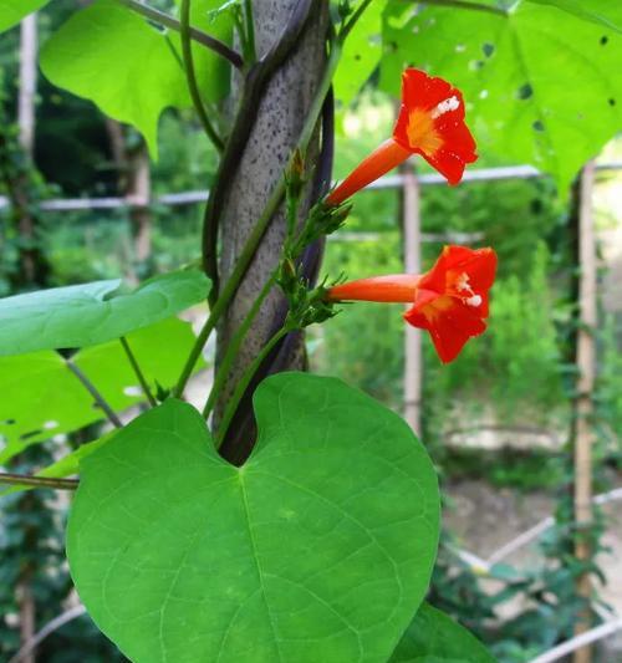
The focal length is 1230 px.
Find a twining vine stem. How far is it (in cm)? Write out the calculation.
Pixel: (260, 222)
Edges: (176, 396), (340, 40)
Apparent size = sqrt((340 - 176)^2 + (396 - 40)^2) = 392 px
True size: about 8.1 cm
Distance = focal length * true size / apparent size = 1230 * 8.1 / 392 = 25.4 cm
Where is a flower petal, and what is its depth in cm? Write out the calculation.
Pixel: (434, 123)
Edges: (408, 69), (459, 180)
Apparent size = sqrt((459 - 408)^2 + (180 - 69)^2) = 122 px
True size: about 2.4 cm
Distance = focal length * true size / apparent size = 1230 * 2.4 / 122 = 24.2 cm
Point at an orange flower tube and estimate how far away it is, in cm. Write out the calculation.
Pixel: (437, 296)
Edges: (327, 297), (487, 296)
Apparent size = sqrt((487 - 327)^2 + (297 - 296)^2) = 160 px
True size: about 2.9 cm
Distance = focal length * true size / apparent size = 1230 * 2.9 / 160 = 22.3 cm
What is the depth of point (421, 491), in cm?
22.3
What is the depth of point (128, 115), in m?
0.33
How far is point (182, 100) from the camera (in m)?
0.32
